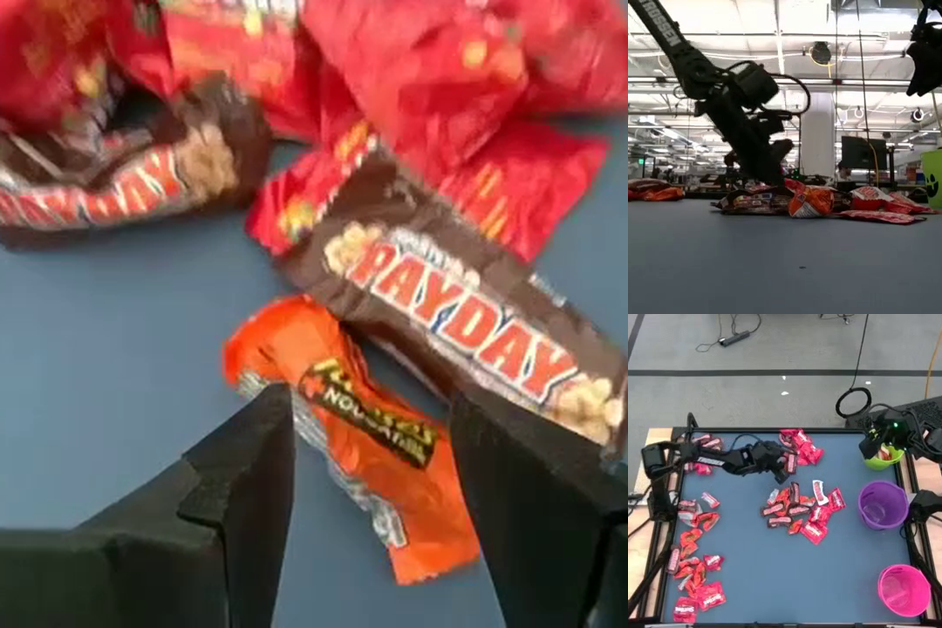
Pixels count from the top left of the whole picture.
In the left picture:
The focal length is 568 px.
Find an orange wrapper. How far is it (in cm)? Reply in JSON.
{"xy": [355, 435], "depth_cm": 11.9}
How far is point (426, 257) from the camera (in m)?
0.135
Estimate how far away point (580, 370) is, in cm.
12.3
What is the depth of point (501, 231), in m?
0.153
